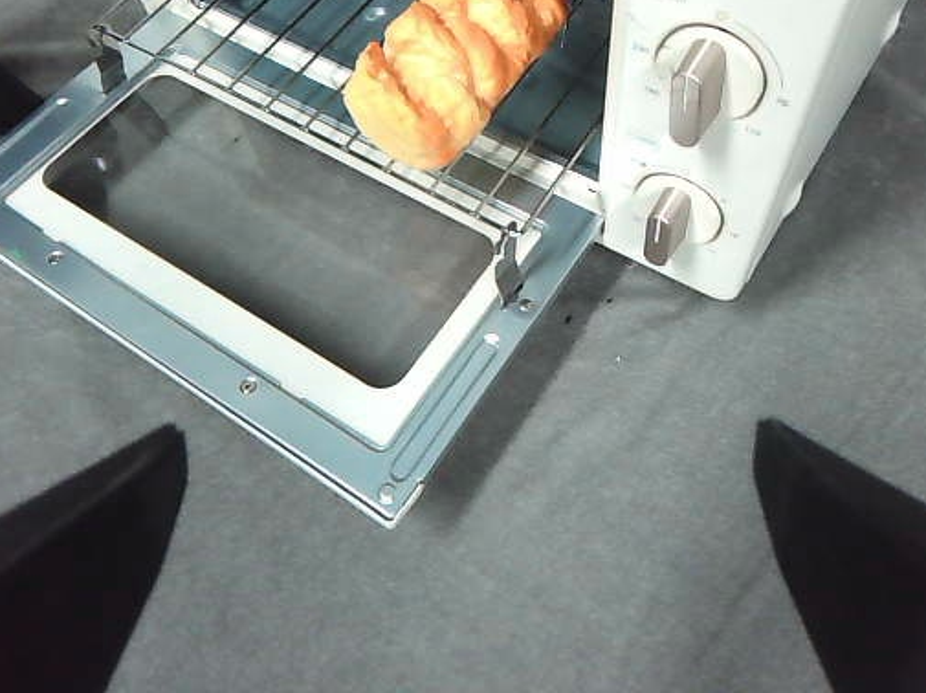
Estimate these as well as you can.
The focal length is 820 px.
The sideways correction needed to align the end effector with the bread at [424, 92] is 1.8 centimeters to the left.
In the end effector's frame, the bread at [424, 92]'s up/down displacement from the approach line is 1.2 centimeters up.
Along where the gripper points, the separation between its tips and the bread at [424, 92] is 22.2 centimeters.
